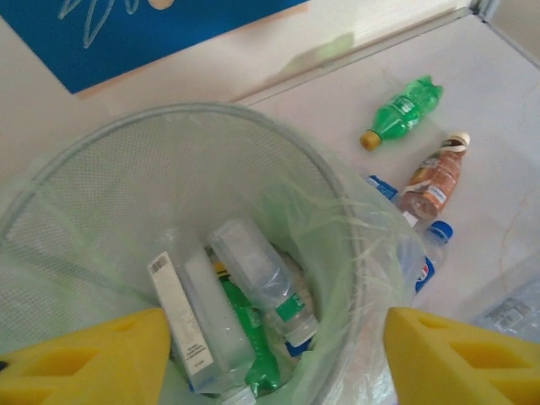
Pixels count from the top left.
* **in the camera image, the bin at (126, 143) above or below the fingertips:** Above.
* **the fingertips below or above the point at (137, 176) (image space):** Below.
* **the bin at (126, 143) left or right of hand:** Left.
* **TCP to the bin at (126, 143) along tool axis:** 8.2 inches.
